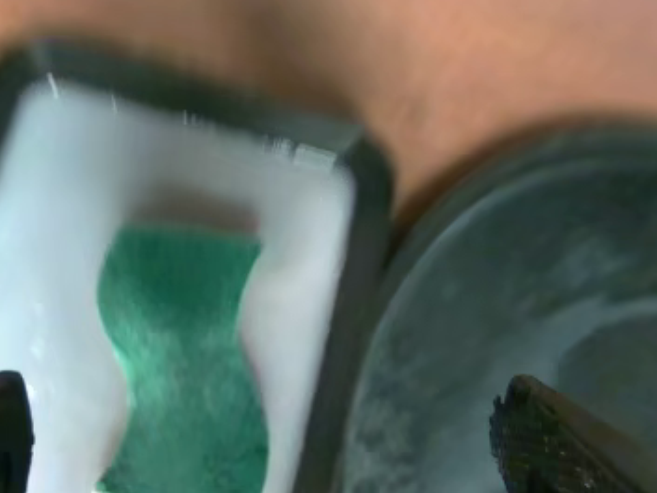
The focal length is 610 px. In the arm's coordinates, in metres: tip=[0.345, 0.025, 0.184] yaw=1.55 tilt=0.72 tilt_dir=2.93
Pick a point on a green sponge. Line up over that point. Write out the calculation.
Green sponge: at (192, 454)
Going straight down, the gripper lands at: (198, 368)
Offset right in the picture ≈ -0.001 m
Offset up in the picture ≈ -0.034 m
Picture right, in the arm's axes = (cos(yaw), sin(yaw)) = (cos(1.55), sin(1.55)) = (0.021, 1.000)
Picture up, in the arm's axes = (-sin(yaw), cos(yaw)) = (-1.000, 0.021)
Move = offset right × picture right + offset up × picture up = -0.001 × (0.021, 1.000) + (-0.034) × (-1.000, 0.021) = (0.034, -0.002) m
New position = tip + move = (0.345, 0.025) + (0.034, -0.002) = (0.379, 0.023) m
Length of the move = √(0.034² + (-0.002)²) = 0.034 m
Lined up to begin with (within 0.02 m)? 0.034 ≥ 0.02, so no
